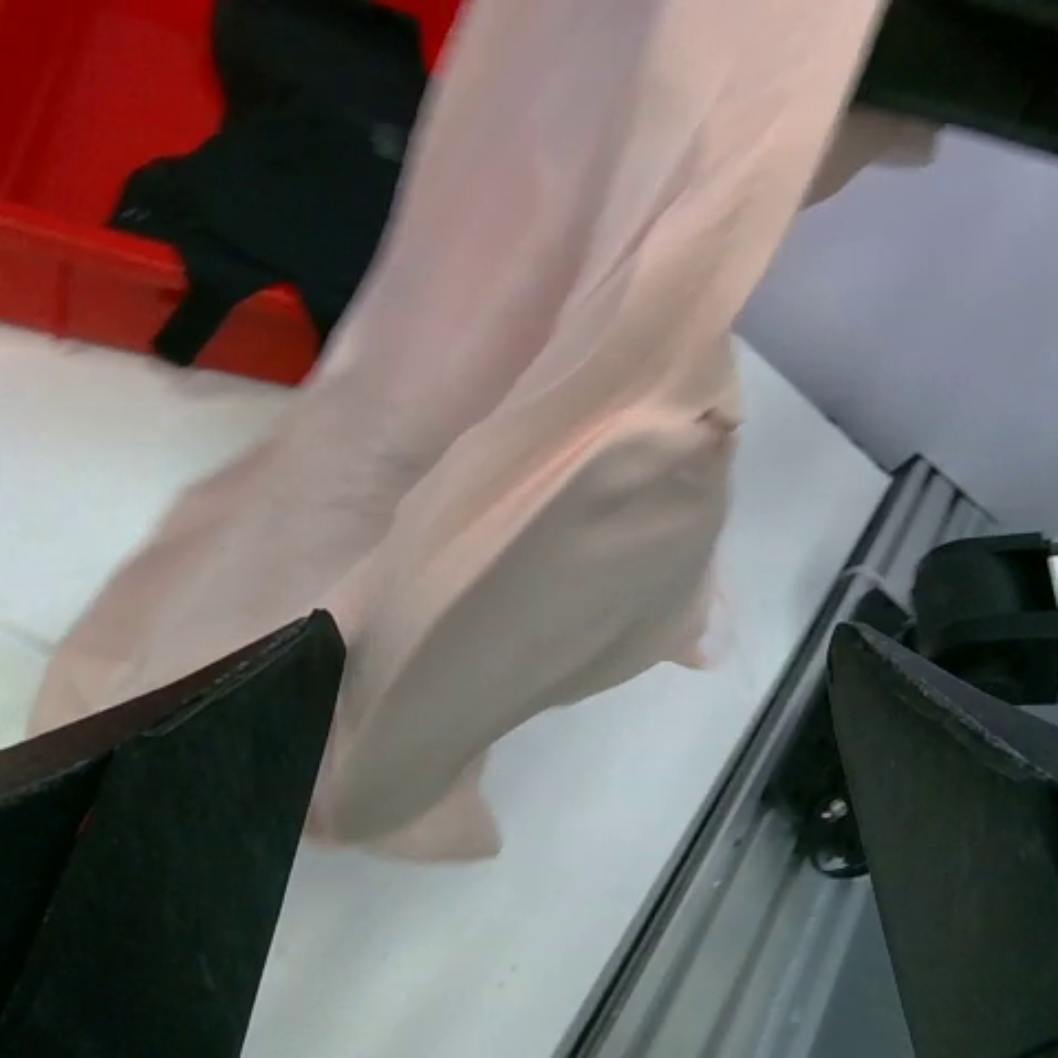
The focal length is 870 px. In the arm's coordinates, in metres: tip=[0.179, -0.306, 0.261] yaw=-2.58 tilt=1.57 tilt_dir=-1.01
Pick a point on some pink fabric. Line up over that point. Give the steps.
Pink fabric: at (490, 486)
Where the gripper would land: (568, 650)
Offset right in the picture ≈ -0.025 m
Offset up in the picture ≈ 0.010 m
Picture right, in the arm's axes = (cos(yaw), sin(yaw)) = (cos(-2.58), sin(-2.58)) = (-0.846, -0.533)
Picture up, in the arm's axes = (-sin(yaw), cos(yaw)) = (0.533, -0.846)
Move = offset right × picture right + offset up × picture up = -0.025 × (-0.846, -0.533) + 0.010 × (0.533, -0.846) = (0.026, 0.005) m
Target = tip + move = (0.179, -0.306) + (0.026, 0.005) = (0.205, -0.301) m
Distance to move = √(0.026² + 0.005²) = 0.026 m
Lined up before the move (within 0.02 m)? 0.026 ≥ 0.02, so no
